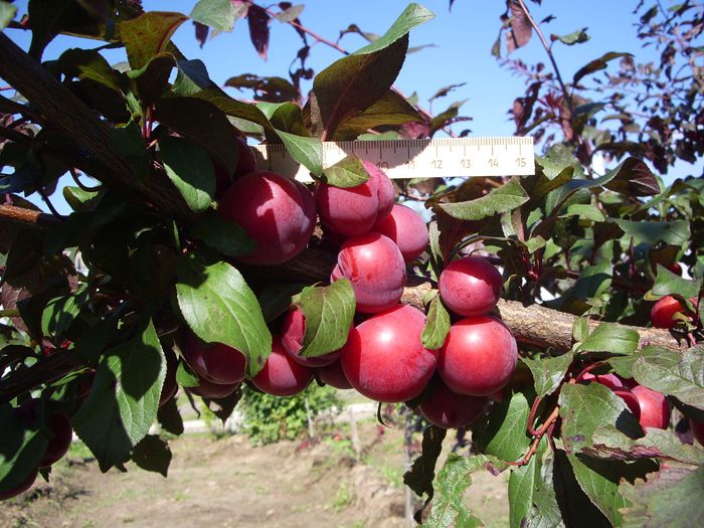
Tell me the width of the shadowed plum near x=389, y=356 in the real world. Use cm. 3.4 cm.
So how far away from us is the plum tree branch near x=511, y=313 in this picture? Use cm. 31.6 cm.
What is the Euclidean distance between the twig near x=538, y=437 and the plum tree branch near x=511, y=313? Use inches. 1.9 in.
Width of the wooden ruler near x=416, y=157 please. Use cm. 1.4 cm.
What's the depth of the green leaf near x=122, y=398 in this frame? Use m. 0.251 m.
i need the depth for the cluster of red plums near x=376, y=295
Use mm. 277 mm.
